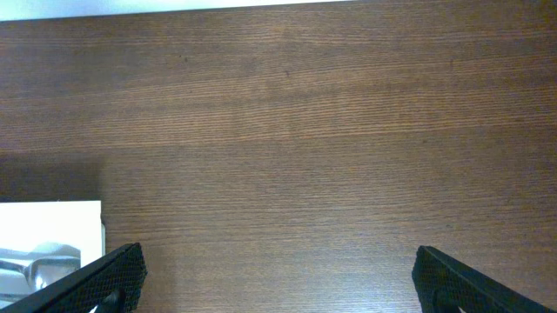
Query: How far sideways must you move the gripper to be aligned with the spoon seen at (49, 268)? (in centimeters) A rough figure will do.
Result: 23 left
Query: Would the hand remain short of the spoon seen at (49, 268) following a 22 cm forward move along its axis? Write 1 for yes and 0 for no.
Result: 0
Query: wrist view, how much up or down to line the jaws with the spoon seen at (49, 268)? (in centimeters) A rough figure will do.
Result: 15 down
